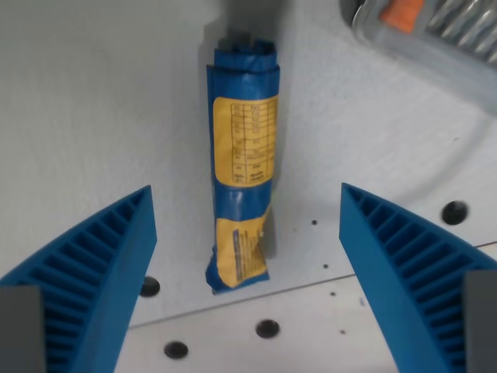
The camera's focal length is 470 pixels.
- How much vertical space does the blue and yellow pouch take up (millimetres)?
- I'd say 34 mm.
